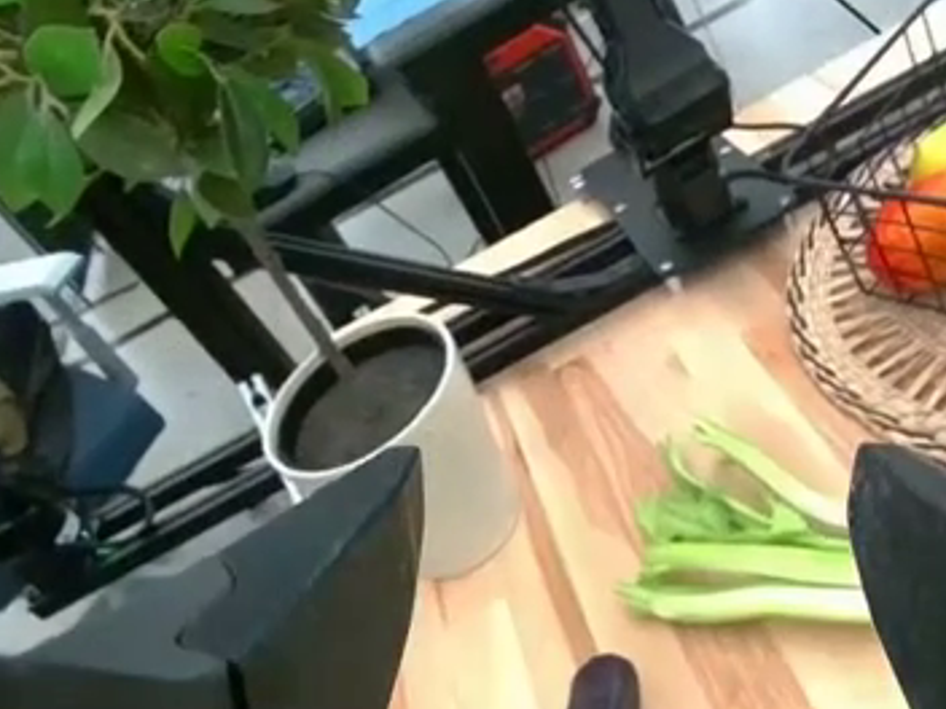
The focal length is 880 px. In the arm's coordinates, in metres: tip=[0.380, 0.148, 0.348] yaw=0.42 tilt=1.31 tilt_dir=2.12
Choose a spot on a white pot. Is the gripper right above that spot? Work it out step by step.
White pot: pixel (468, 476)
Spot straight below the gripper: below the image
Offset right in the image ≈ -0.202 m
Offset up in the image ≈ 0.300 m
Image right, in the arm's axes = (cos(yaw), sin(yaw)) = (cos(0.42), sin(0.42)) = (0.913, 0.408)
Image up, in the arm's axes = (-sin(yaw), cos(yaw)) = (-0.408, 0.913)
Move = offset right · image right + offset up · image up = -0.202 · (0.913, 0.408) + 0.300 · (-0.408, 0.913) = (-0.307, 0.191) m
Target = tip + move = (0.380, 0.148) + (-0.307, 0.191) = (0.073, 0.339) m
Distance to move = √((-0.307)² + 0.191²) = 0.362 m
Lined up (within 0.02 m)? 0.362 ≥ 0.02, so no
